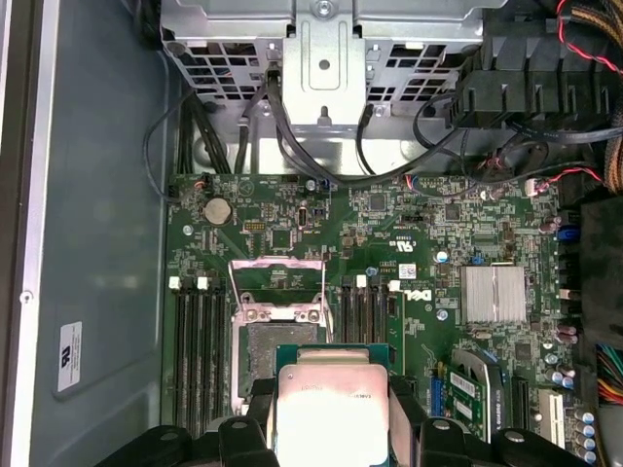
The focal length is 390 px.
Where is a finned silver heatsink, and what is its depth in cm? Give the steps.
Pixel: (494, 295)
Edges: (461, 294), (525, 294)
Apparent size = 525 - 461 = 64 px
True size ~ 4.7 cm
Distance from the camera = focal length * true size / apparent size = 390 * 4.7 / 64 = 28.6 cm
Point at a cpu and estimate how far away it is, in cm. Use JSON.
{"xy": [326, 405], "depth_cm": 14.0}
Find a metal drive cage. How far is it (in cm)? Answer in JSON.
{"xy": [320, 58], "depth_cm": 22.4}
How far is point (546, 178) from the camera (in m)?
0.30
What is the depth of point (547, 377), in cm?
28.8
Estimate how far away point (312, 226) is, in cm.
29.8
